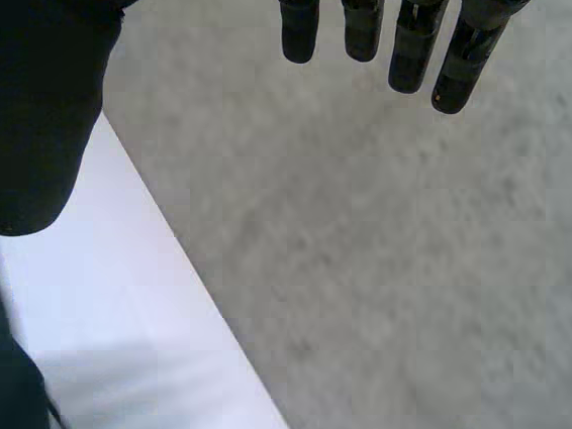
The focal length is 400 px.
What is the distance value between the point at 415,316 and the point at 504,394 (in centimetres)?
12.1

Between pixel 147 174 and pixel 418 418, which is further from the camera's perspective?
pixel 147 174

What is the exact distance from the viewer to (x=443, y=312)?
0.481m

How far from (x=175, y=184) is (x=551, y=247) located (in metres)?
0.525

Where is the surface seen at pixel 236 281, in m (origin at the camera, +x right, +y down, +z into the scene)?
(-0.071, 0.096, 0.578)

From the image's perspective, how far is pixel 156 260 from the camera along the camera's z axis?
515 mm

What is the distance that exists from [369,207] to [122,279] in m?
0.315

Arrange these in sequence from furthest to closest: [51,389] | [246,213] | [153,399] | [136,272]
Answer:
[246,213] → [136,272] → [153,399] → [51,389]

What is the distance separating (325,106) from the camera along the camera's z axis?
0.578 m

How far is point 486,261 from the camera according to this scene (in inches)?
18.67

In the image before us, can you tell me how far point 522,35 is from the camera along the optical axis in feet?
1.651

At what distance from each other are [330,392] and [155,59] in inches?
24.27

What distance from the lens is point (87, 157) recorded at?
0.544 meters

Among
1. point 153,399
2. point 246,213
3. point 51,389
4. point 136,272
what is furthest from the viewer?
point 246,213

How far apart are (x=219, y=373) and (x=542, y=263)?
0.390 metres

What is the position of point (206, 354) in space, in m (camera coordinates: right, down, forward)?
(-0.093, 0.164, 0.468)

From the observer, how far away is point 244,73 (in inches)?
25.03

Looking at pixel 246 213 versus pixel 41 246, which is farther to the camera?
pixel 246 213

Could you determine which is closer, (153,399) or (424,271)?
(153,399)

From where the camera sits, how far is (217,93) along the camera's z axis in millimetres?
646

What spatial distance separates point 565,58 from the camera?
19.00 inches

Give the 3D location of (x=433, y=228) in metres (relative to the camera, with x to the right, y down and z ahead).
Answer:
(0.184, 0.018, 0.501)

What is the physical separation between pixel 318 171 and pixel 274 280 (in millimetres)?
166
